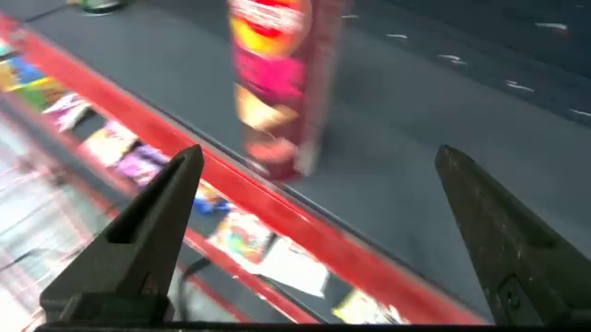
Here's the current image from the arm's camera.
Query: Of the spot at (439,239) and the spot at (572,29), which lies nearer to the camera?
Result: The spot at (439,239).
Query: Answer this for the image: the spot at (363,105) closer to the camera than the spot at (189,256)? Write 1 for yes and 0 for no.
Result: 1
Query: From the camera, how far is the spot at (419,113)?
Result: 35.8 centimetres.
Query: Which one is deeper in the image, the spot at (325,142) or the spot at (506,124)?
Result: The spot at (506,124).
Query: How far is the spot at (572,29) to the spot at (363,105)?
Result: 23.0 centimetres.
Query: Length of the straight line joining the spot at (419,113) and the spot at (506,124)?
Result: 10.7 centimetres.
